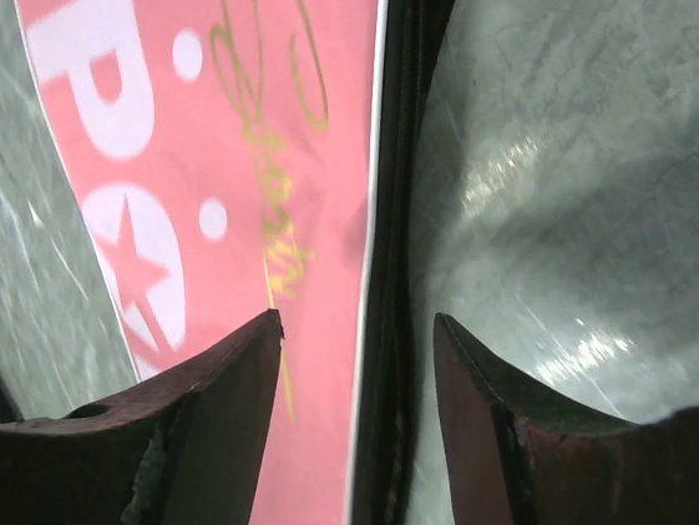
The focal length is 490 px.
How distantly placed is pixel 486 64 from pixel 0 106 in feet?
1.241

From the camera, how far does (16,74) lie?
1.138ft

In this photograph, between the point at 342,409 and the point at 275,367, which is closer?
the point at 275,367

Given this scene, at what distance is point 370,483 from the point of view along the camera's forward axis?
214 millimetres

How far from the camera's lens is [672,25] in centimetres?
12.6

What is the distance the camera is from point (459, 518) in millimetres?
102

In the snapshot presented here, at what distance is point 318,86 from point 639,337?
0.133m

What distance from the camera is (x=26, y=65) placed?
335mm

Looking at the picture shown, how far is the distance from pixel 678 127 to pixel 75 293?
1.311 feet

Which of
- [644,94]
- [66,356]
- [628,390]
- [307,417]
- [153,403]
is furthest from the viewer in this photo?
[66,356]

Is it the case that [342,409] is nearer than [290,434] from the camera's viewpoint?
Yes

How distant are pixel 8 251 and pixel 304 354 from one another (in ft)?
1.233

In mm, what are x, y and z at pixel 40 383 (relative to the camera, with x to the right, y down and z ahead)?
(-299, 117, 483)

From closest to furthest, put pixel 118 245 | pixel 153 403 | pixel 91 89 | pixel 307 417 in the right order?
pixel 153 403 < pixel 307 417 < pixel 91 89 < pixel 118 245

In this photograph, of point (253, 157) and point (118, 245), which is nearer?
point (253, 157)

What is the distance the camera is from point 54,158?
347 mm

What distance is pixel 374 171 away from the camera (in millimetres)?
161

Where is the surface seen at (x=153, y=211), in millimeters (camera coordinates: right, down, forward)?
(-91, -24, 231)

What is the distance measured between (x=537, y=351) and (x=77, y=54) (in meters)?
0.244

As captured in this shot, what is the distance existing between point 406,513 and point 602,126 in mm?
192

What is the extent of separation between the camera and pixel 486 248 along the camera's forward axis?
174 millimetres

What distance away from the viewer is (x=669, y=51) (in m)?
0.128

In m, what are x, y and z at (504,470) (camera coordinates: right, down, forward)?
(0.022, 0.029, 0.067)
